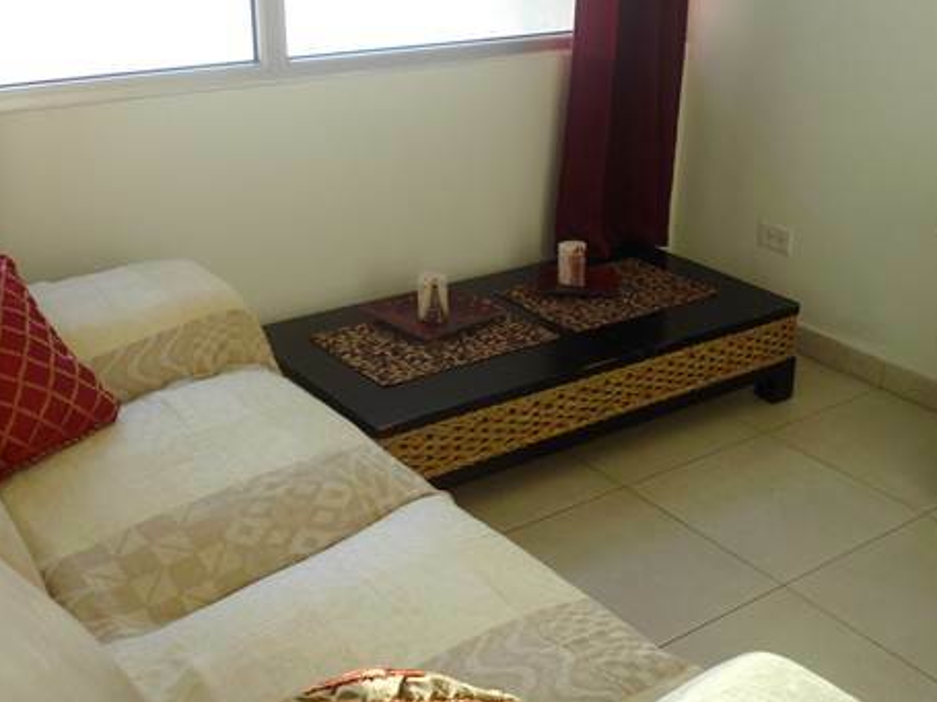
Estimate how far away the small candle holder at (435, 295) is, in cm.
273.5
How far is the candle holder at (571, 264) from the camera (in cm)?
299.6
